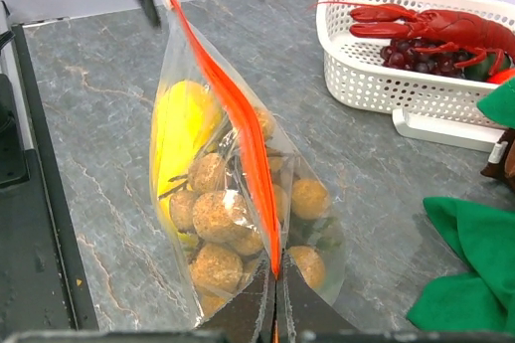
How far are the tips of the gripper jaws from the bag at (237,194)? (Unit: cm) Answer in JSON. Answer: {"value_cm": 4.5}
